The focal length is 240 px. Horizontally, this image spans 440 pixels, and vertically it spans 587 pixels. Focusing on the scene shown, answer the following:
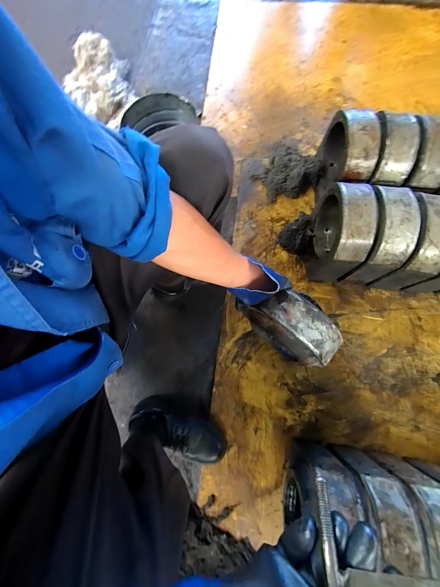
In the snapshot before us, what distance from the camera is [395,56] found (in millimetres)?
1026

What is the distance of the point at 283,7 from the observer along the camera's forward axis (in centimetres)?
112.5

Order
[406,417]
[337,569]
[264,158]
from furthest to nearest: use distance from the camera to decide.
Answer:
[264,158]
[406,417]
[337,569]

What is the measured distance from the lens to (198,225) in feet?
1.077

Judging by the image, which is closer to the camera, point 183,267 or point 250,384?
point 183,267

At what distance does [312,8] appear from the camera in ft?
3.636

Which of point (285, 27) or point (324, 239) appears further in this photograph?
point (285, 27)

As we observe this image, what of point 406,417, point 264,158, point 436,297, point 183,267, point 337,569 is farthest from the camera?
point 264,158

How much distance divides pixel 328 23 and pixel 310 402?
1603 millimetres

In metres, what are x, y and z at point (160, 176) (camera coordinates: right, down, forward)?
(-0.065, -0.128, 0.263)

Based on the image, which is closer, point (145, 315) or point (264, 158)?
point (145, 315)

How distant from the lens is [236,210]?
33.41 inches

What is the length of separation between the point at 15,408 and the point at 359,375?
80.5 centimetres

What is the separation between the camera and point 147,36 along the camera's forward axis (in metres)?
1.126

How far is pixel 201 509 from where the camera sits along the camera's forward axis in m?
0.660

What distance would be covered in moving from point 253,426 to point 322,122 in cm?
116.2

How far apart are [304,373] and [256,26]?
161.1 centimetres

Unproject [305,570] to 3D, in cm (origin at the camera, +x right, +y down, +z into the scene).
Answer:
(7.4, 24.1, 20.8)

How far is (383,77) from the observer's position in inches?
40.01

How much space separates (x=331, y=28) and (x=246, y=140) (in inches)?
28.32

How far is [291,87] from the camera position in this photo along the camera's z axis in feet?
3.305

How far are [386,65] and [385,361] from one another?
1239 mm

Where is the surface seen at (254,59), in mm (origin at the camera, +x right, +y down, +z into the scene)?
(158, -1063, 1087)
